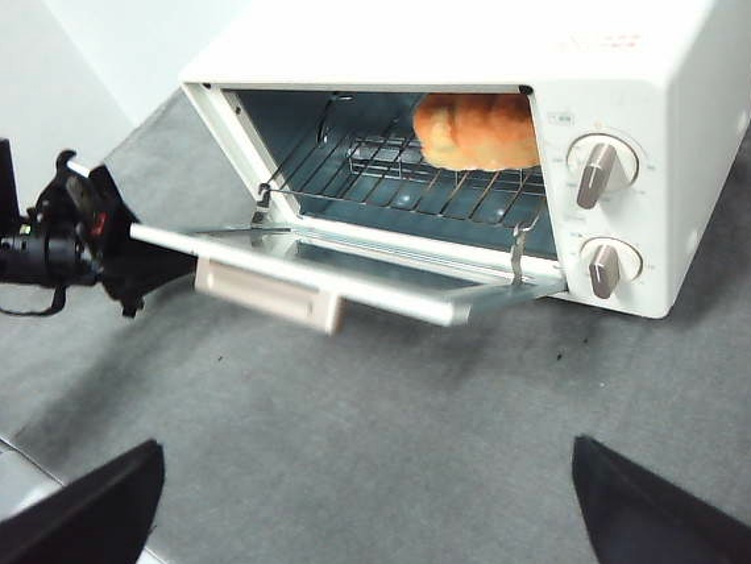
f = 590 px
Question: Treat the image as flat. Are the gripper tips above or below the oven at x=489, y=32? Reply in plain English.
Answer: The gripper tips appear below the oven at x=489, y=32 in the image.

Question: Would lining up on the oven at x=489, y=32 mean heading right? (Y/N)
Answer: Y

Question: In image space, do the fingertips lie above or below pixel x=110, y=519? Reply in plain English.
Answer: The fingertips appear above pixel x=110, y=519 in the camera image.

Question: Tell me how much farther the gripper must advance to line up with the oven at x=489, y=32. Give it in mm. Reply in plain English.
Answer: The oven at x=489, y=32 is 263 millimeters ahead.

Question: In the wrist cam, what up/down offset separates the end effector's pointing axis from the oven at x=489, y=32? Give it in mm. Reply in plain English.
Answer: A correction of 99 millimeters up.

